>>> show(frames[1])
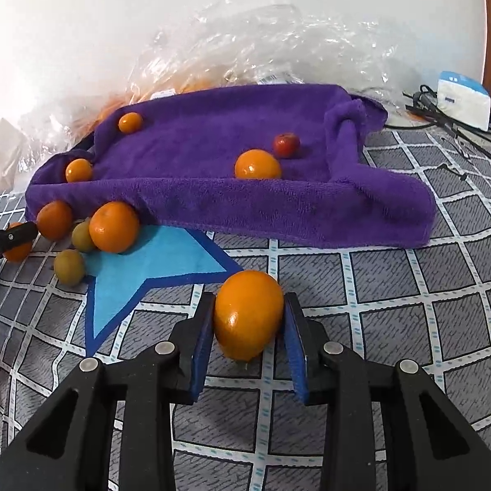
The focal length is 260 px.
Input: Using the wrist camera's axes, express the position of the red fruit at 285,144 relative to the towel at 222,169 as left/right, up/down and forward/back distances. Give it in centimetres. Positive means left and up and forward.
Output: -5.2, +1.7, -1.5
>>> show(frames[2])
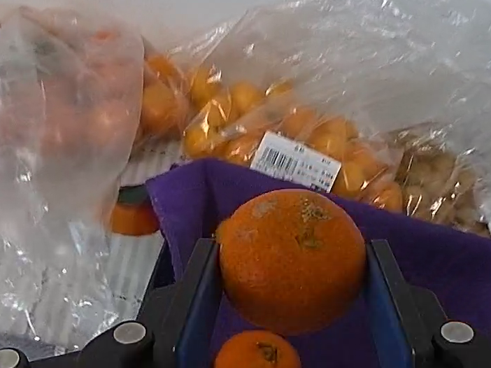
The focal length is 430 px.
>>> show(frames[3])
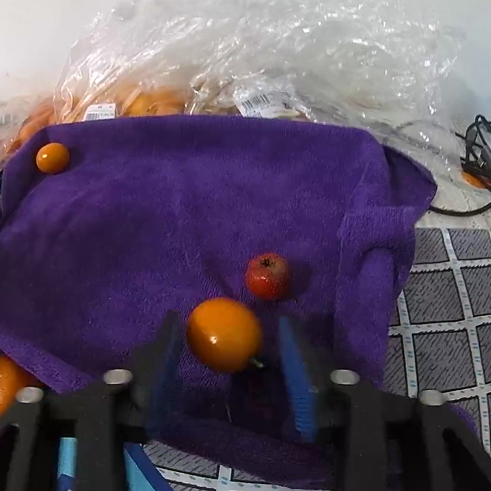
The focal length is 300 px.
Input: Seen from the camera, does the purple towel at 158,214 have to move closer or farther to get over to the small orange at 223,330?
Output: closer
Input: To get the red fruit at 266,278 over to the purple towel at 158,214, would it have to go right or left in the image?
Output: left
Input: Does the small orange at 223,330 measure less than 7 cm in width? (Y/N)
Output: Y
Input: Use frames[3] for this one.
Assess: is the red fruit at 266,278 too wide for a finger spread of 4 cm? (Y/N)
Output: N
